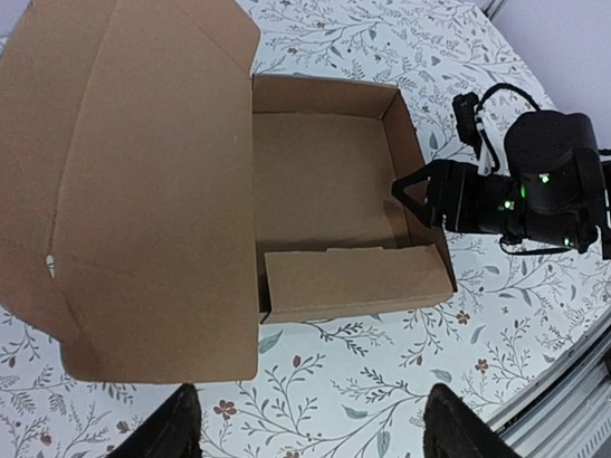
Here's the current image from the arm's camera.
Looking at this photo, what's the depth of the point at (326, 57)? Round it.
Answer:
about 52 cm
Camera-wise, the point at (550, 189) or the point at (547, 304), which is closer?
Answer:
the point at (550, 189)
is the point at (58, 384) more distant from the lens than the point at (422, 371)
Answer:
no
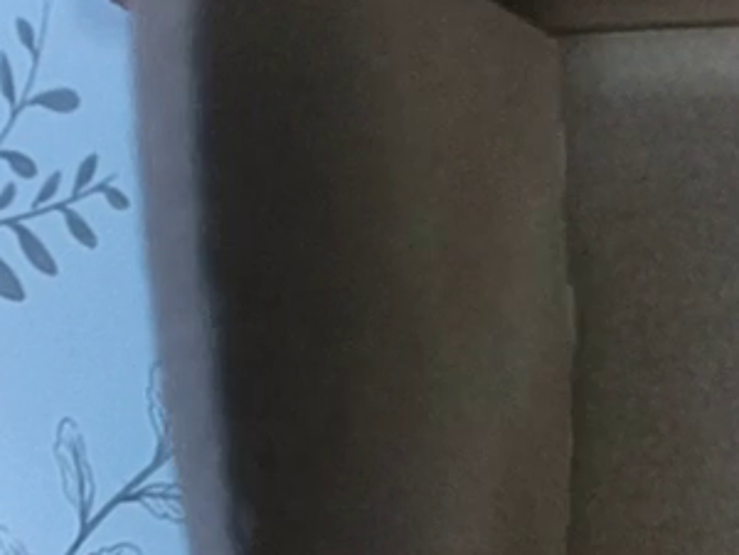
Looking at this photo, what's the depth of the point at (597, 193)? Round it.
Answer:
about 9 cm
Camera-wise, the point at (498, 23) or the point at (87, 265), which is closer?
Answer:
the point at (498, 23)
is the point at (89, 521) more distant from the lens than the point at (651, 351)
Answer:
yes
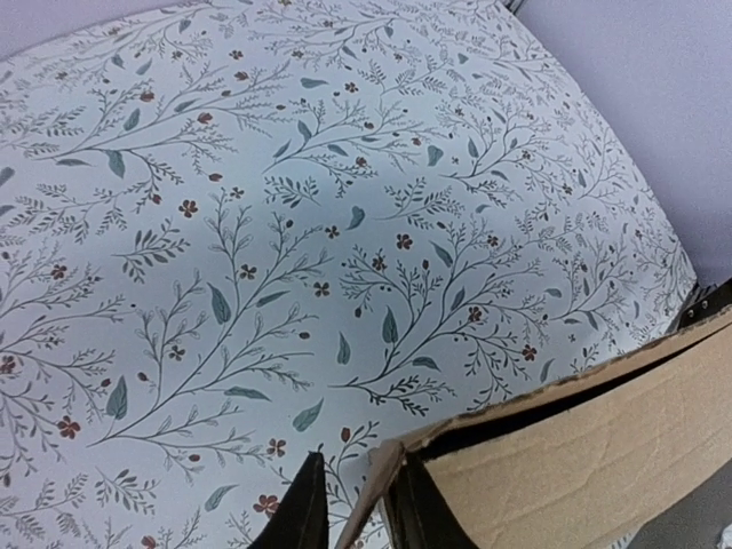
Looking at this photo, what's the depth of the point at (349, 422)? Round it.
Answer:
about 29 cm
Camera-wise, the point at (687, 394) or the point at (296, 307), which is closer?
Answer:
the point at (687, 394)
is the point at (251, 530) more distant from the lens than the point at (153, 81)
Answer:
no
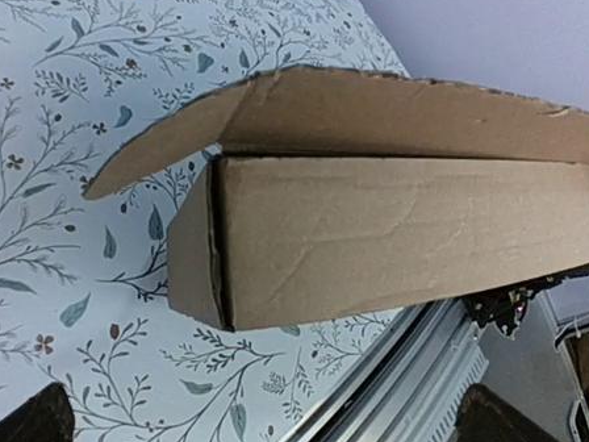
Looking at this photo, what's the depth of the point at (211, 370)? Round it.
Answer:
about 34 cm
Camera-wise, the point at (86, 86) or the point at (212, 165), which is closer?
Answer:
the point at (212, 165)
